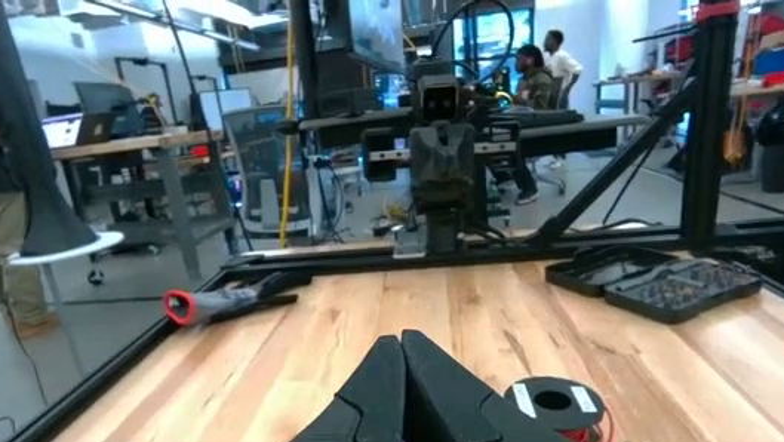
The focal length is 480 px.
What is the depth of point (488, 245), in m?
0.789
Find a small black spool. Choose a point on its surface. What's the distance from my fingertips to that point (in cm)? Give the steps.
Where the fingertips would meet: pixel (404, 356), depth ≈ 11.0 cm
Small black spool: pixel (552, 399), depth ≈ 36.3 cm
Ahead = object depth − fingertip depth = 36.3 − 11.0 = 25.3 cm
Right of the fingertips ≈ 13.6 cm
Down from the fingertips ≈ 7.8 cm
Distance = √(ahead² + right² + down²) = √(25.3² + 13.6² + 7.8²) = 29.8 cm
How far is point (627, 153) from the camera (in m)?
0.677
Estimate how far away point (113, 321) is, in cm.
302.3
